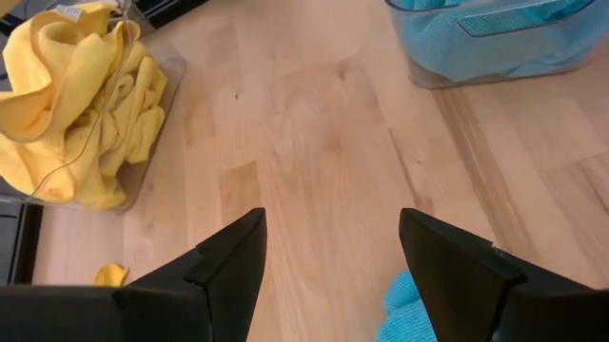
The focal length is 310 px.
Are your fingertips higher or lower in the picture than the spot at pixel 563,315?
higher
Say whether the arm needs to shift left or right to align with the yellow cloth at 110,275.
left
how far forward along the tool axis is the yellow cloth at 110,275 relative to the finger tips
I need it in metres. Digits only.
0.191
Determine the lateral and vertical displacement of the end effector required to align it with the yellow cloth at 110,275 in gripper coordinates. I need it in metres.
left: 0.235, down: 0.173
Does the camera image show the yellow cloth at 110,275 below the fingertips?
yes
